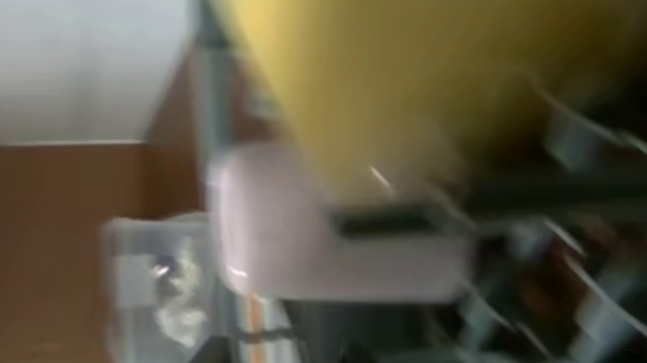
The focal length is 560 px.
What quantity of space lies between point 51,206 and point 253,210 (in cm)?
111.2

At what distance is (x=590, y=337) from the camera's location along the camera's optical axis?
6.97 inches

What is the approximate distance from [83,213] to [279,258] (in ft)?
3.613

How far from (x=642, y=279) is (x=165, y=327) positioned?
59.9 cm

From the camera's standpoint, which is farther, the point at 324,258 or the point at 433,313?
the point at 433,313

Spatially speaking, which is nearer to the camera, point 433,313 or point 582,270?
point 582,270

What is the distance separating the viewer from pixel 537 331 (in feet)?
0.662

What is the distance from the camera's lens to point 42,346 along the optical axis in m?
1.107

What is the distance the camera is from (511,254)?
0.210m

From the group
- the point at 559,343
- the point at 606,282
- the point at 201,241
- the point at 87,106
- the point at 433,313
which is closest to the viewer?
the point at 606,282

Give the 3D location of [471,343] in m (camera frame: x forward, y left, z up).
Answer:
(0.228, -0.057, -0.063)

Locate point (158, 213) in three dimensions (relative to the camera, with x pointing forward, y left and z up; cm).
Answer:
(103.9, 31.2, -6.0)

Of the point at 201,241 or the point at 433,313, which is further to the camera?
the point at 201,241

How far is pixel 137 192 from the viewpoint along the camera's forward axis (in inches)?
48.20

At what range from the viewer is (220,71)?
0.263m

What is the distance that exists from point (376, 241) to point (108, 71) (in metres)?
0.740

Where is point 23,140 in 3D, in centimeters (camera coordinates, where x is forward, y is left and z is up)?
(114.2, 64.1, 8.6)

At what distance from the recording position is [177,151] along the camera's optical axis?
0.852 meters

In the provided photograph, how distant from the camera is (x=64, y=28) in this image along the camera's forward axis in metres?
0.671

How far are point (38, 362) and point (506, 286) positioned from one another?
114.8 centimetres

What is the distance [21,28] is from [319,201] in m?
0.624

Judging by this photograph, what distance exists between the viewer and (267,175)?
0.197m

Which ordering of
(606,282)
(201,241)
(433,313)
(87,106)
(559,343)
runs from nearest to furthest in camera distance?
1. (606,282)
2. (559,343)
3. (433,313)
4. (201,241)
5. (87,106)
